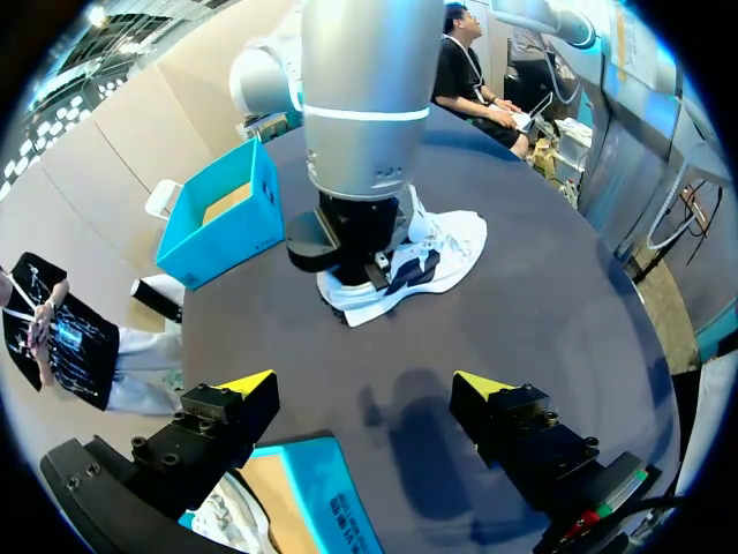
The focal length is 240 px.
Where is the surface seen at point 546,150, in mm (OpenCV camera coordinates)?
(1168, -859, 1090)

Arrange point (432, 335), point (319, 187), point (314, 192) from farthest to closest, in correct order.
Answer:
point (314, 192), point (432, 335), point (319, 187)

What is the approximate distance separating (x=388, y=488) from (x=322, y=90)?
17.11 inches

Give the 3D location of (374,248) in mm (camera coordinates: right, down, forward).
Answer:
(8, -36, 261)

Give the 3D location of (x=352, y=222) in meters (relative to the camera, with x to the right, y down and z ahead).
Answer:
(-0.013, -0.055, 0.218)

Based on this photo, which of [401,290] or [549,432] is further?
[401,290]

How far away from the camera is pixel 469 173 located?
1.648 feet

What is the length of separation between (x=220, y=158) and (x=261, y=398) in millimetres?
794

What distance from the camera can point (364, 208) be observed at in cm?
21.4

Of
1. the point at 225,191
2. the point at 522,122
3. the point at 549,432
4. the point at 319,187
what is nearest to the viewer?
the point at 549,432

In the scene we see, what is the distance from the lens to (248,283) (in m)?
0.484

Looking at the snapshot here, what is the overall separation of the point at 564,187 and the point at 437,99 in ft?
2.709

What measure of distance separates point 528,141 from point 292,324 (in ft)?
4.254

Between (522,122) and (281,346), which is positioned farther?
(522,122)

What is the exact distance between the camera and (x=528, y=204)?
1.389 feet

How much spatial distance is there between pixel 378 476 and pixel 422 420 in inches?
4.10

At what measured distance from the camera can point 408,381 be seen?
1.060 feet

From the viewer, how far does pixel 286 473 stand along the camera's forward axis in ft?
0.902

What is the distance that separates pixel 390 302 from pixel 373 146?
0.830 ft

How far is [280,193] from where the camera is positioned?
24.47 inches

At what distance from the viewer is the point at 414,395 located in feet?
1.024

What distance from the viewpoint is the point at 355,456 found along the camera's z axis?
28.2 cm

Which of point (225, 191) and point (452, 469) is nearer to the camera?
point (452, 469)
